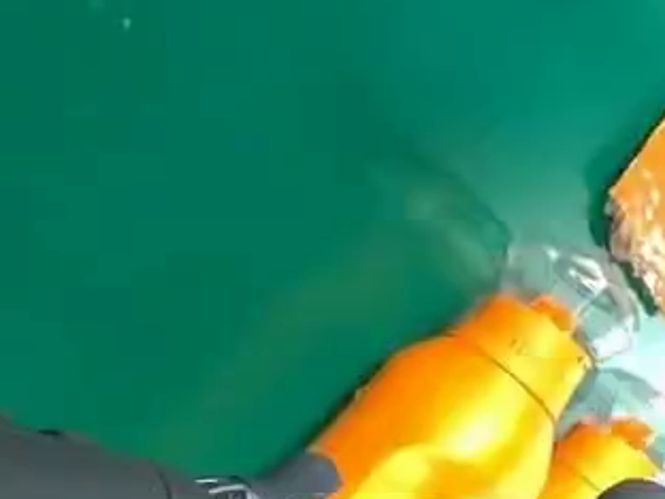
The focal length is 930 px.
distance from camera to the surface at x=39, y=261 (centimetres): 27.3
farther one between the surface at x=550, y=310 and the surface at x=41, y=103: surface at x=550, y=310
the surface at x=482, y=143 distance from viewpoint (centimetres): 35.5
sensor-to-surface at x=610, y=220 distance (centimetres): 42.0
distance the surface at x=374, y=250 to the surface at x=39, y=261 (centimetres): 12.2
